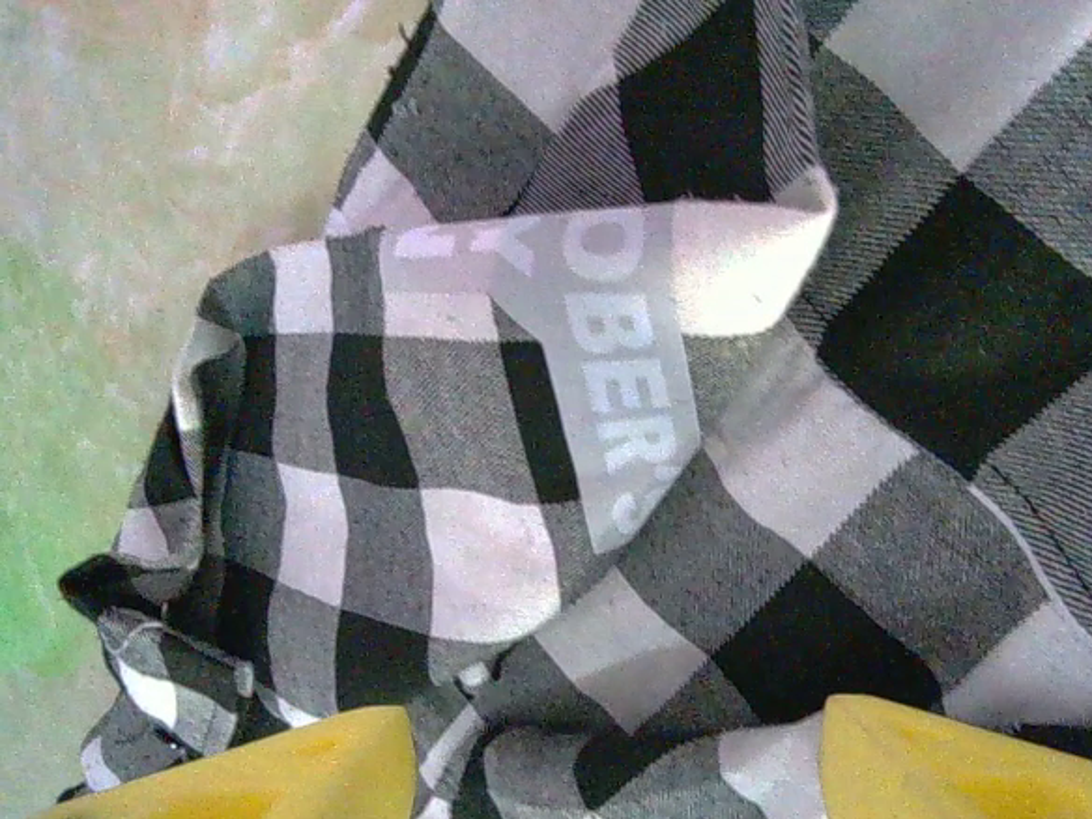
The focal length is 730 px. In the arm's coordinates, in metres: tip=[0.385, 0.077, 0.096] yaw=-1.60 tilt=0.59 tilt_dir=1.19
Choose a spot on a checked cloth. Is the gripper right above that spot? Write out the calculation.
Checked cloth: at (720, 373)
Where the gripper would land: (811, 538)
Offset right in the picture ≈ -0.010 m
Offset up in the picture ≈ 0.039 m
Picture right, in the arm's axes = (cos(yaw), sin(yaw)) = (cos(-1.60), sin(-1.60)) = (-0.029, -1.000)
Picture up, in the arm's axes = (-sin(yaw), cos(yaw)) = (1.000, -0.029)
Move = offset right · picture right + offset up · picture up = -0.010 · (-0.029, -1.000) + 0.039 · (1.000, -0.029) = (0.039, 0.009) m
Target = tip + move = (0.385, 0.077) + (0.039, 0.009) = (0.424, 0.086) m
Length of the move = √(0.039² + 0.009²) = 0.040 m
Lined up (within 0.02 m)? 0.040 ≥ 0.02, so no
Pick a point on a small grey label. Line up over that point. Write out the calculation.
Small grey label: at (584, 279)
Where the gripper would land: (811, 538)
Offset right in the picture ≈ -0.031 m
Offset up in the picture ≈ 0.057 m
Picture right, in the arm's axes = (cos(yaw), sin(yaw)) = (cos(-1.60), sin(-1.60)) = (-0.029, -1.000)
Picture up, in the arm's axes = (-sin(yaw), cos(yaw)) = (1.000, -0.029)
Move = offset right · picture right + offset up · picture up = -0.031 · (-0.029, -1.000) + 0.057 · (1.000, -0.029) = (0.058, 0.029) m
Target = tip + move = (0.385, 0.077) + (0.058, 0.029) = (0.443, 0.106) m
Length of the move = √(0.058² + 0.029²) = 0.065 m
Lined up before moving (within 0.02 m)? 0.065 ≥ 0.02, so no
